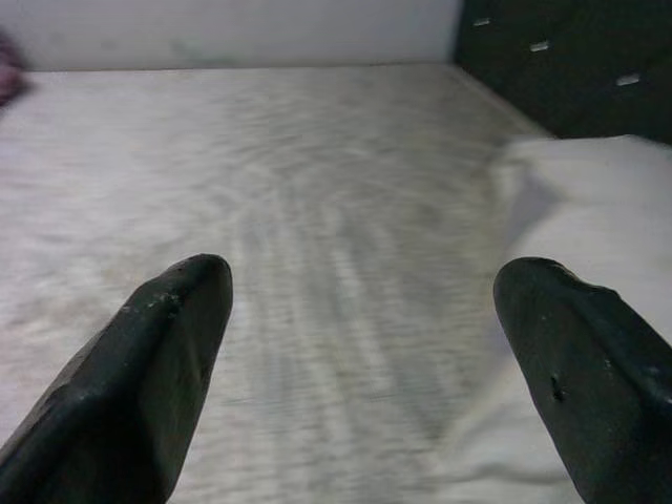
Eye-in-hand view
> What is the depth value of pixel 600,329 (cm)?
6.6 cm
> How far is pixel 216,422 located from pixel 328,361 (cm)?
13.5 cm
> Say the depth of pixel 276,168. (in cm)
81.7 cm
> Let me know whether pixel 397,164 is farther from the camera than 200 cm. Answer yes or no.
no
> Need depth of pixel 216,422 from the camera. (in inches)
16.9 in
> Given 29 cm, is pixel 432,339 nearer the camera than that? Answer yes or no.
no
